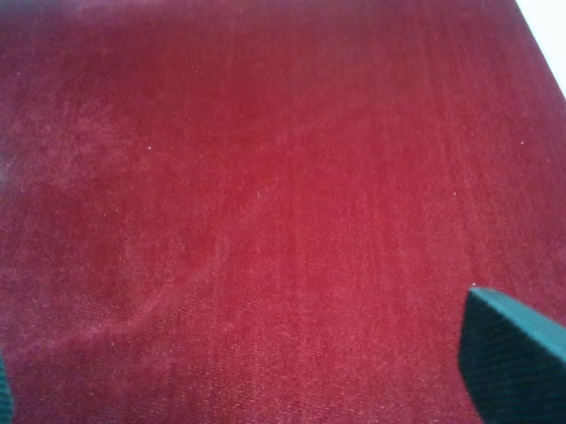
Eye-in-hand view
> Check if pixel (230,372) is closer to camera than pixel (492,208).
Yes
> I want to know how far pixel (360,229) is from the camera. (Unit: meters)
0.407
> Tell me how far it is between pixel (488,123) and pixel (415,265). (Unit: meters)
0.159
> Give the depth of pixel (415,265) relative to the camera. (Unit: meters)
0.390
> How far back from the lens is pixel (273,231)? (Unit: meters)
0.406
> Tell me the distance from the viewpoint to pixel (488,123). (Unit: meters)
0.465
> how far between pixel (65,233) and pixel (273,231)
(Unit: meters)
0.155
